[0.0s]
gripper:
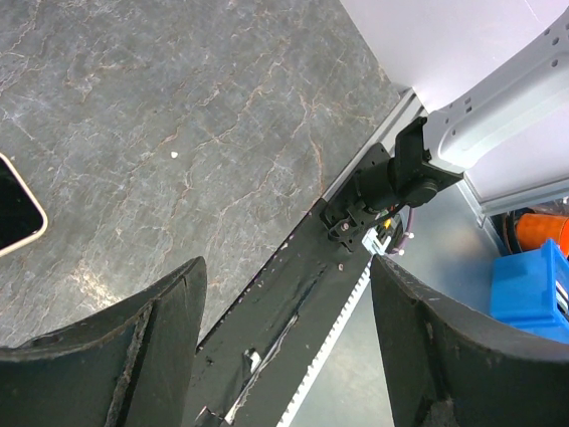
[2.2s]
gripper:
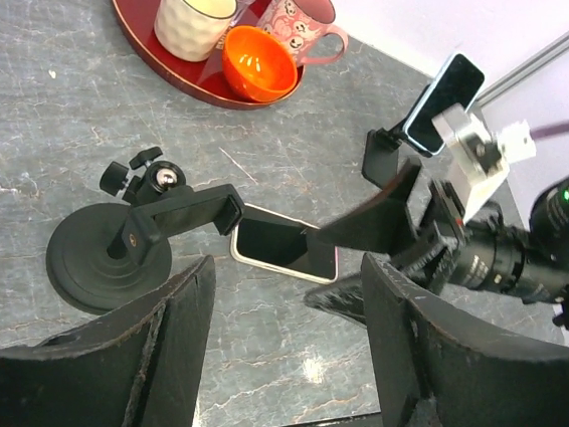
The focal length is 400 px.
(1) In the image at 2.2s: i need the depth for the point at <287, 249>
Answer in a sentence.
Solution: The depth is 49.6cm.
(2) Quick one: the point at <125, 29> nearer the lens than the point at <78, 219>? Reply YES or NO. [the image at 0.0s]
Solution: NO
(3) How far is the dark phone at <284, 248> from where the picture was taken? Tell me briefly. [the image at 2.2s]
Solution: 49.3cm, roughly.
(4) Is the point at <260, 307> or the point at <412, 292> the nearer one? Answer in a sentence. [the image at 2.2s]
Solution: The point at <412, 292> is nearer.
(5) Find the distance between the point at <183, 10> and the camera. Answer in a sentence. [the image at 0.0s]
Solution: I'd say 45.6cm.
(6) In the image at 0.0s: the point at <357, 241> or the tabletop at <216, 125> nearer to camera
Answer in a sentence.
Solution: That's the tabletop at <216, 125>.
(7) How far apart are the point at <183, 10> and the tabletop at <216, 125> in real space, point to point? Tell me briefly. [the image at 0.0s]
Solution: 14.3cm or so.
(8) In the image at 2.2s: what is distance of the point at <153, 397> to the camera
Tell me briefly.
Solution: 8.5cm, roughly.
